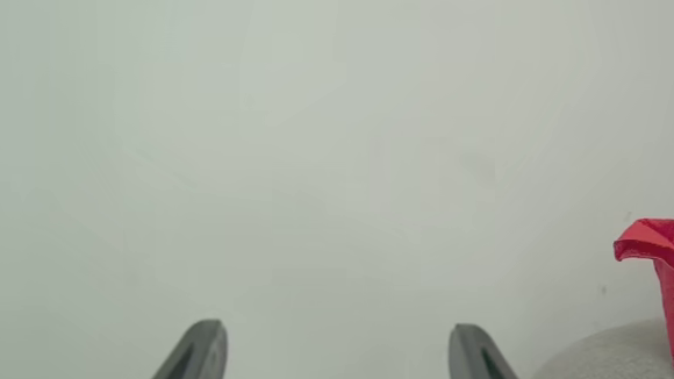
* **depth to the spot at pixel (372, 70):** 63.5 cm.
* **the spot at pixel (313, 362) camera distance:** 72.1 cm.
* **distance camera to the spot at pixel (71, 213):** 69.3 cm.
